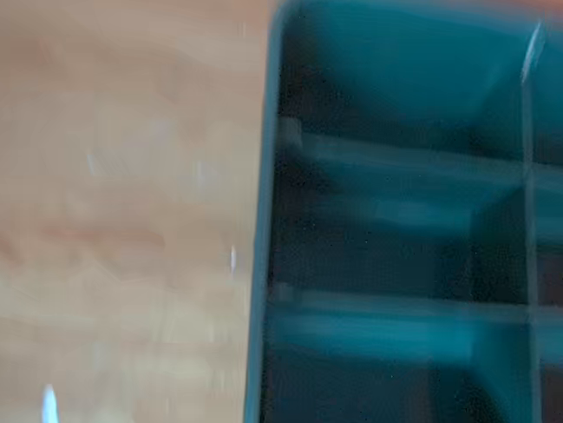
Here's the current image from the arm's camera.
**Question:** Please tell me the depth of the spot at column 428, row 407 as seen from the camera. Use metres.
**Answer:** about 0.283 m

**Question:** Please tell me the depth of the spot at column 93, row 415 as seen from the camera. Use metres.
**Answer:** about 0.270 m

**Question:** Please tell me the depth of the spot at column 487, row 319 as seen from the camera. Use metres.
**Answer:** about 0.267 m

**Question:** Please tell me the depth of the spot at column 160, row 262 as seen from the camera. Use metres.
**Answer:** about 0.291 m

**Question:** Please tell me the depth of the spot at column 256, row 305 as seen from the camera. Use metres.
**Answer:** about 0.213 m

